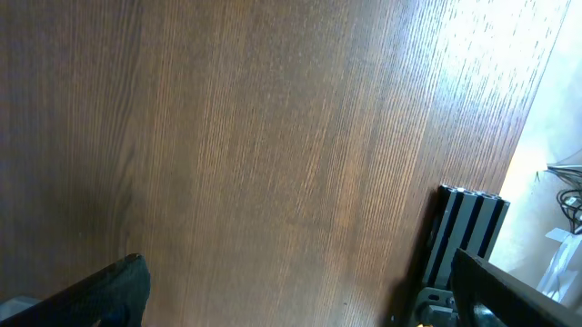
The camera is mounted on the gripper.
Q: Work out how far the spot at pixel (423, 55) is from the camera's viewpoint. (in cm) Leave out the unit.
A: 27.6
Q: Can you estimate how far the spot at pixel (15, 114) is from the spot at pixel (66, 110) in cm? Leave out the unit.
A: 5.6
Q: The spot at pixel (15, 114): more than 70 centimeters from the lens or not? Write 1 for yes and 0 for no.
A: 0
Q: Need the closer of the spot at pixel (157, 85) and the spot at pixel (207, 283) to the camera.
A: spot at pixel (157, 85)
